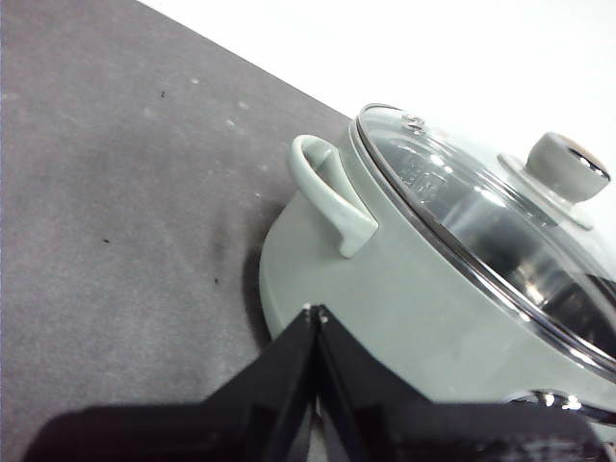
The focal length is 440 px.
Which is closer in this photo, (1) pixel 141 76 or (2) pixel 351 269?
(2) pixel 351 269

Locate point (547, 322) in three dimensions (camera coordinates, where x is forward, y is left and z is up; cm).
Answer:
(17.7, -9.4, -3.7)

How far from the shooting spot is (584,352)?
178mm

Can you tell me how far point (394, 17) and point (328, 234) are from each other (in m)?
0.609

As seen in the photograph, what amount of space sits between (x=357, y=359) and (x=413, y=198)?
0.391ft

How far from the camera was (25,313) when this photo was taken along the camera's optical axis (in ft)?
0.685

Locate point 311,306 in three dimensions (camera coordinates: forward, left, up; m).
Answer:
(0.127, 0.001, -0.022)

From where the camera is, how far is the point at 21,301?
212 mm

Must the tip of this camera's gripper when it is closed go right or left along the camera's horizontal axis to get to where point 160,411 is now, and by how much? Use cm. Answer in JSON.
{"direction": "left", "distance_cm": 2.0}

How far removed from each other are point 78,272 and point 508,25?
2.528 feet

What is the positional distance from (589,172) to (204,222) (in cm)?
25.4

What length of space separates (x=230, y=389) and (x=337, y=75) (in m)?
0.740

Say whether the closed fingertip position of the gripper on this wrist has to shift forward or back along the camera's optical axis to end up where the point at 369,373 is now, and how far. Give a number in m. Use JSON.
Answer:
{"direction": "back", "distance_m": 0.044}

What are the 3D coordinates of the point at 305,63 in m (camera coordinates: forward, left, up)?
(0.737, 0.016, 0.284)

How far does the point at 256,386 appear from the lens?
8.5 cm

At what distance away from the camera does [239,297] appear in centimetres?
29.5

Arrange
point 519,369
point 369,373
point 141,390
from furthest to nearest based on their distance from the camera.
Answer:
point 141,390
point 519,369
point 369,373

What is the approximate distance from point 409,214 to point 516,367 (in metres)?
0.077

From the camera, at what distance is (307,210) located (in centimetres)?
25.0

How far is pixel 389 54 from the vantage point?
2.450ft

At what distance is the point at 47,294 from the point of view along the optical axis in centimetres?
22.2

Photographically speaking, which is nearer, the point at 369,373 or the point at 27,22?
the point at 369,373

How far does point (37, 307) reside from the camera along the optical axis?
8.43 inches

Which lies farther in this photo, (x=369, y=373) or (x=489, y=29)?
(x=489, y=29)

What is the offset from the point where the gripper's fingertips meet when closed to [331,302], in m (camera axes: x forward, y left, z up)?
(0.088, -0.008, -0.009)

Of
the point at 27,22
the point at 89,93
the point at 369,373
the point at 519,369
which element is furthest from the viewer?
the point at 27,22

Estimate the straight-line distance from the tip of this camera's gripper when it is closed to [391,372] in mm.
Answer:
46
